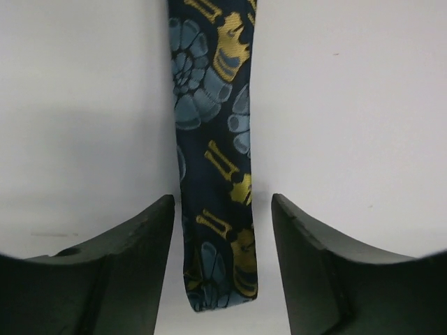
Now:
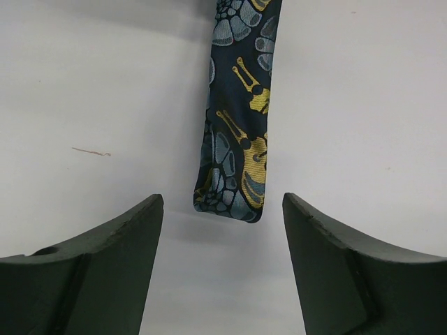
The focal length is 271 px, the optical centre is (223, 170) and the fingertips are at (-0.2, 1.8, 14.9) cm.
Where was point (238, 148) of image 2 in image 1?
[224, 244]
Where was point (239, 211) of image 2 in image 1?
[236, 303]
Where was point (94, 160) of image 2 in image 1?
[61, 242]
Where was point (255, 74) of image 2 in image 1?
[233, 158]
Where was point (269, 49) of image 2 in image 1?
[244, 127]
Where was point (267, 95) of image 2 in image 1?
[249, 181]
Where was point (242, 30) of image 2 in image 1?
[210, 107]
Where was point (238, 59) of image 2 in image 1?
[210, 143]
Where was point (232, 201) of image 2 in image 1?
[226, 302]
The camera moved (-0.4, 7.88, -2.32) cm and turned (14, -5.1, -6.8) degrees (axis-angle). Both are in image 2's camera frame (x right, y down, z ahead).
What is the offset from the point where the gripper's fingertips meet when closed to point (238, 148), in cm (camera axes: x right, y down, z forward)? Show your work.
Match in image 1: (224, 244)
Lens distortion: small
With the camera's turn undone = (224, 244) rotated by (-14, 5.1, 6.8) degrees = (236, 323)
Disparity in y = 323 − 148 = 175 px
Pixels from centre = 323 − 170 = 153 px
Depth = (focal length × move down − pixels from centre × move ahead) / disparity = (271 × 7.88 − 153 × (-2.32)) / 175 = (2135.48 − (-354.96)) / 175 = 2490.44 / 175 = 14.2 cm
Right of the camera = (x − centre x) × depth / focal length = (238 − 223) × 14.2 / 271 = 0.8 cm
Down from the camera = (y − centre y) × depth / focal length = (148 − 170) × 14.2 / 271 = -1.2 cm
From the fingertips = (right, down, depth) − fingertips = (0.8, -1.2, 14.2) − (-0.2, 1.8, 14.9) = (1.0, -3.0, -0.7) cm
Is that point where the fingertips would close? no
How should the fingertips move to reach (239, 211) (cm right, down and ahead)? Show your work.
Match in image 1: (236, 303)
Lens distortion: small
With the camera's turn undone = (236, 303) rotated by (-14, 5.1, 6.8) degrees = (242, 402)
Disparity in y = 402 − 211 = 191 px
Pixels from centre = 402 − 170 = 232 px
Depth = (focal length × move down − pixels from centre × move ahead) / disparity = (271 × 7.88 − 232 × (-2.32)) / 191 = (2135.48 − (-538.24)) / 191 = 2673.72 / 191 = 14.0 cm
Right of the camera = (x − centre x) × depth / focal length = (239 − 223) × 14.0 / 271 = 0.8 cm
Down from the camera = (y − centre y) × depth / focal length = (211 − 170) × 14.0 / 271 = 2.1 cm
From the fingertips = (right, down, depth) − fingertips = (0.8, 2.1, 14.0) − (-0.2, 1.8, 14.9) = (1.0, 0.3, -0.9) cm
Is that point where the fingertips would close? yes
